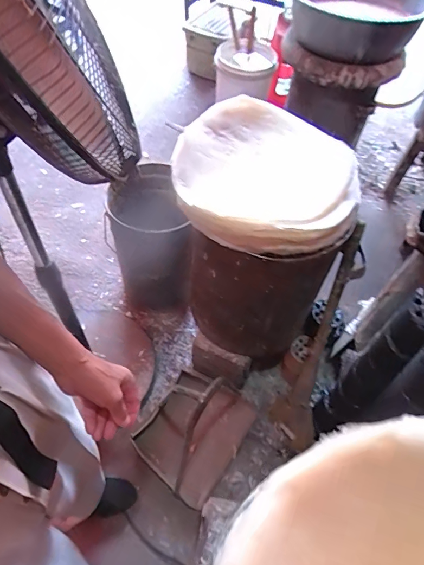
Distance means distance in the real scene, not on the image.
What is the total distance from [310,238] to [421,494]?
493 mm

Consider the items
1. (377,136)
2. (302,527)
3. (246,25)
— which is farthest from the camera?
(377,136)

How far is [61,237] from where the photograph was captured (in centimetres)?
168.4

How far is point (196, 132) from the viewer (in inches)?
33.53

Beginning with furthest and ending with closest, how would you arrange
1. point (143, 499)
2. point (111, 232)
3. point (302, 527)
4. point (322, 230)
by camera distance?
point (111, 232), point (143, 499), point (322, 230), point (302, 527)

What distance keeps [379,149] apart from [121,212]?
1.589m

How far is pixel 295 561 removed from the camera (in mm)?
316

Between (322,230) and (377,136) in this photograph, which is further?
(377,136)

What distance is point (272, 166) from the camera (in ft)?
2.861

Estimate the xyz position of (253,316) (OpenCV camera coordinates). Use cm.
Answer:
(10.4, 8.5, 99.4)

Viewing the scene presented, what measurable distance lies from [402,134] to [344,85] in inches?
44.09

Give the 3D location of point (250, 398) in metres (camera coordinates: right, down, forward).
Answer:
(0.124, 0.375, 1.290)

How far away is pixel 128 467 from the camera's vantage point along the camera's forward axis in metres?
1.146

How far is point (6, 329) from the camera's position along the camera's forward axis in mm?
459

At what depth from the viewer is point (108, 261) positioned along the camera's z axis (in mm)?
1573

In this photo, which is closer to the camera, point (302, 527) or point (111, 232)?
point (302, 527)

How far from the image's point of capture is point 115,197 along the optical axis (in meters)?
1.265

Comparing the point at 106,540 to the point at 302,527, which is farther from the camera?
the point at 106,540

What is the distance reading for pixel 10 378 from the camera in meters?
0.423

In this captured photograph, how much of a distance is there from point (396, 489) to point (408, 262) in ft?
2.181

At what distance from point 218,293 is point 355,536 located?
0.686 m

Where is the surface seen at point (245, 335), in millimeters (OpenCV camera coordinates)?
(92, 145, 1093)

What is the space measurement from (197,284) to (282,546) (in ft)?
2.620
